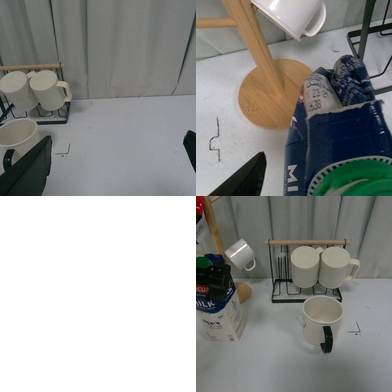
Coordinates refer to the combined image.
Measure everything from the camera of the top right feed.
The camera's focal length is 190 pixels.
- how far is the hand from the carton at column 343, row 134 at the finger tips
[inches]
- About 1.7 inches
